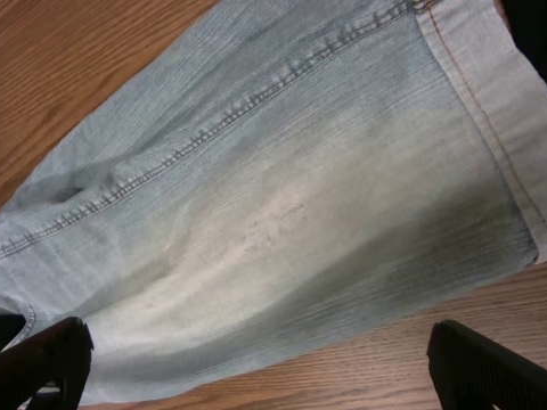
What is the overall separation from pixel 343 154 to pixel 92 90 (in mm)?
217

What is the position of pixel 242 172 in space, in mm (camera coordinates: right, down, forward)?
(-22, -22, 253)

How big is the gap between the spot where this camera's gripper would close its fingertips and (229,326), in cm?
20.3

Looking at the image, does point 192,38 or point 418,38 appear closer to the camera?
point 418,38

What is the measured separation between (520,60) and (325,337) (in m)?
0.205

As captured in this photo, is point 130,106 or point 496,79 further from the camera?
point 130,106

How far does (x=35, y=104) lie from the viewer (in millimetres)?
326

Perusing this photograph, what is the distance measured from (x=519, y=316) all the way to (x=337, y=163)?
14.0 centimetres

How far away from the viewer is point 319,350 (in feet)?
0.901

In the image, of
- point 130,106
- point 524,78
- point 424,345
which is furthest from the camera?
point 130,106

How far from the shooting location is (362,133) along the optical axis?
223 millimetres

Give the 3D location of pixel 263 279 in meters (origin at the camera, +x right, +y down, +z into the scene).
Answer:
(-0.007, 0.053, 0.265)

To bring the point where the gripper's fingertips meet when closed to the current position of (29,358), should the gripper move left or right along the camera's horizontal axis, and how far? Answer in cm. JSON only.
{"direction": "left", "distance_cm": 4.3}

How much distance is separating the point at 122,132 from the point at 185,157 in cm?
6.8

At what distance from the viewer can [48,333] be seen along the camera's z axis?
0.079m

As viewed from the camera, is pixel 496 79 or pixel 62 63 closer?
pixel 496 79

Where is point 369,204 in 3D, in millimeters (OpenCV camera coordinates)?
(59, 0, 232)

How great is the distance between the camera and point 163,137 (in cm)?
27.0

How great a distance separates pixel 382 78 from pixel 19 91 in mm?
321

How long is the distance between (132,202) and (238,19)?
0.153 metres

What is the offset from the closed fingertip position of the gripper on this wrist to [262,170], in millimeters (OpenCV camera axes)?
(-3, -58, 153)

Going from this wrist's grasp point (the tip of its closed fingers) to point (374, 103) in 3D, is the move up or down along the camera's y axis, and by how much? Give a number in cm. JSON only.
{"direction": "up", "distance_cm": 9.4}

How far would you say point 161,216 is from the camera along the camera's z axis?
0.913 ft

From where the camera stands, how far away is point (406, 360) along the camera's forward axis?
0.252 m

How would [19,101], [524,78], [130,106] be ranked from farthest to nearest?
[19,101] > [130,106] > [524,78]

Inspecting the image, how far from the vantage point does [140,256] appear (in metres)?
0.292

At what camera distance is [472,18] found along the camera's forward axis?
197 millimetres
